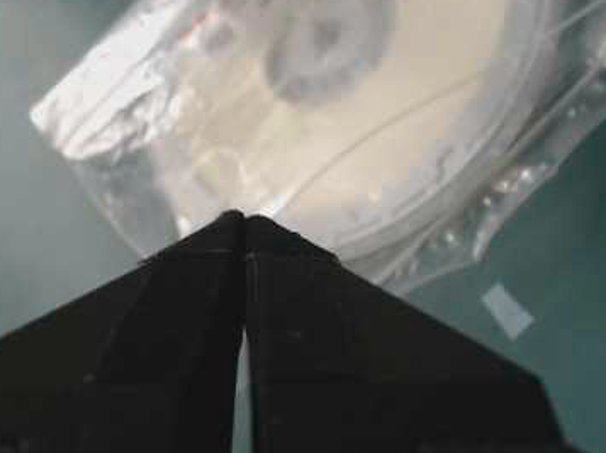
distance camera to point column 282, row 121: 40.7 centimetres
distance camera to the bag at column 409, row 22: 39.0 centimetres
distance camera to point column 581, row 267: 32.2 centimetres
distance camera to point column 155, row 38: 46.8 centimetres
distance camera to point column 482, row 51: 36.7 centimetres
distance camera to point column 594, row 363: 31.0 centimetres
